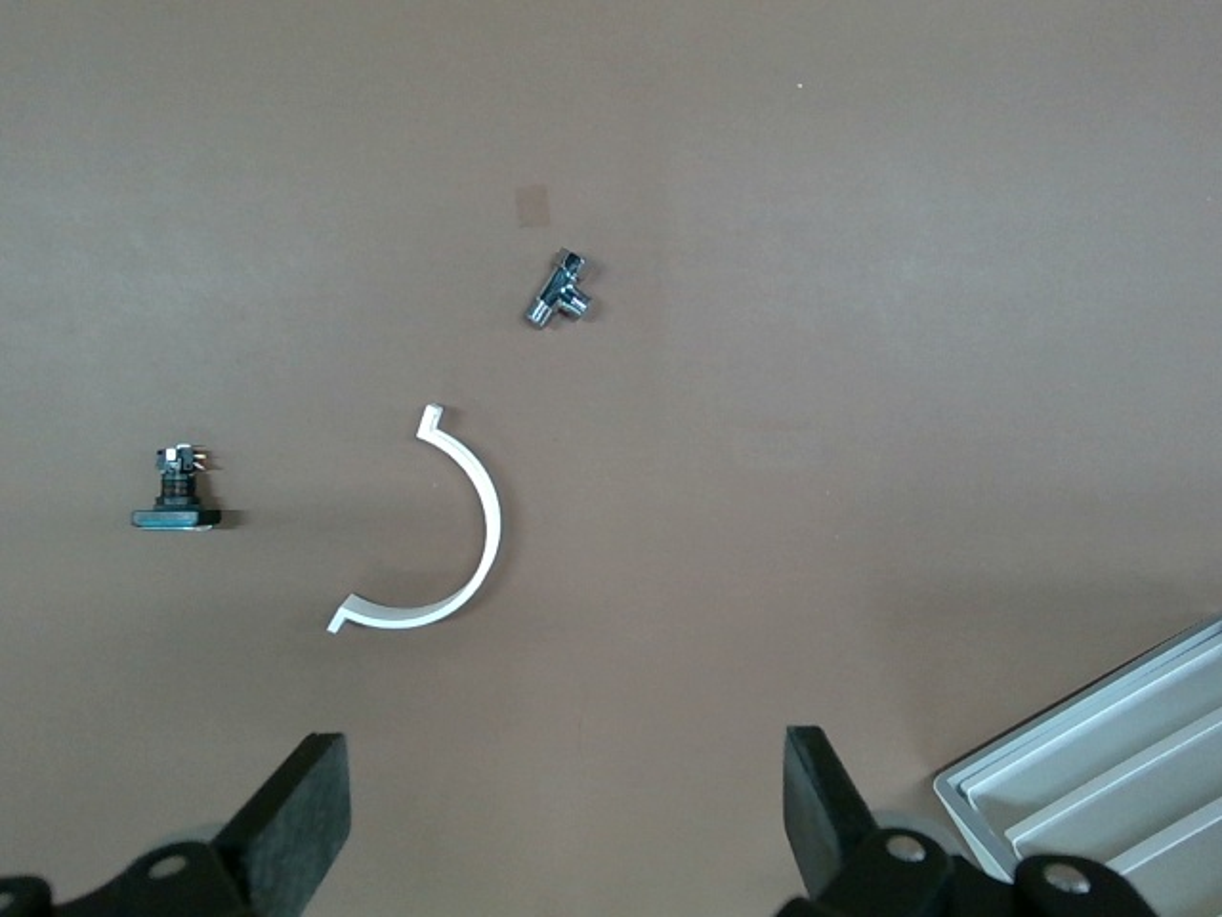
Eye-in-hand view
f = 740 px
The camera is 57.1 cm above the tabletop.
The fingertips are 41.7 cm off the tabletop.
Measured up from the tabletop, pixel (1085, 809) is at 10.1 cm.
